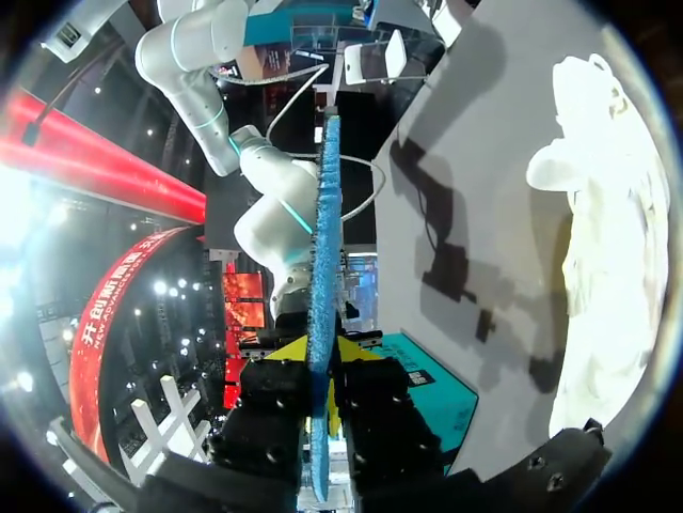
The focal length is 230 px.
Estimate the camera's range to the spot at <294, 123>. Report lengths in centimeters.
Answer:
Around 234.2 centimeters.
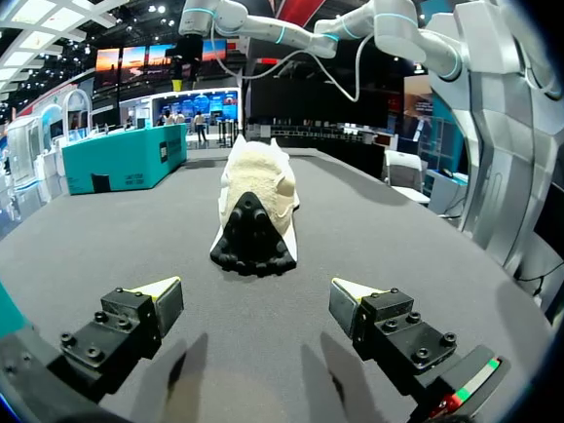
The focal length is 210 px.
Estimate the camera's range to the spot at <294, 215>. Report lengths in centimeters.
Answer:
Around 32.2 centimeters.
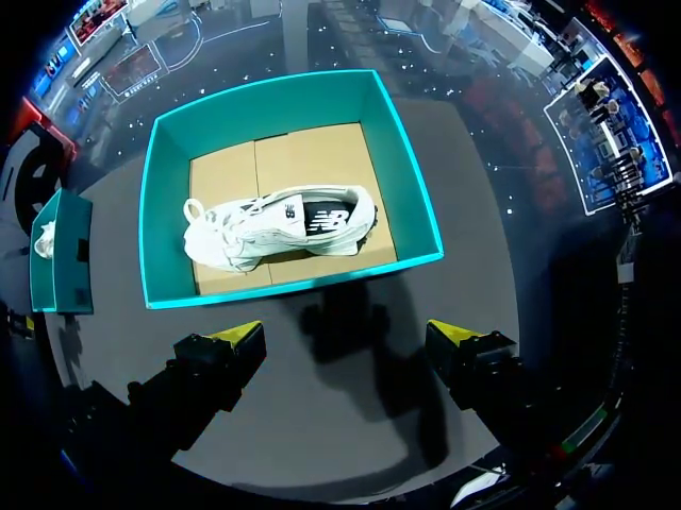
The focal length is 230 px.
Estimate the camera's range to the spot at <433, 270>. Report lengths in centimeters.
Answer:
Around 38.2 centimeters.
